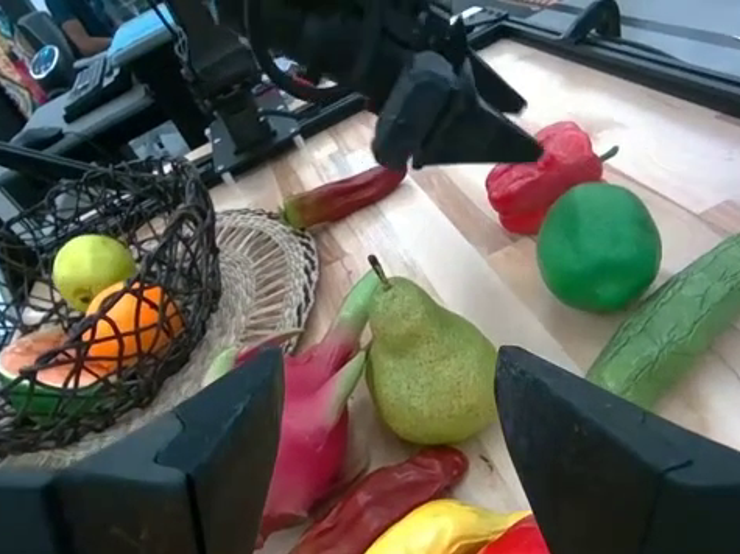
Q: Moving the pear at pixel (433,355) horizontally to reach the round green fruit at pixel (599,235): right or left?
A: right
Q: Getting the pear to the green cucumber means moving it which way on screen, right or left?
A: right
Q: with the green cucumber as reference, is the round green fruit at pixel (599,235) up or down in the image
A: up
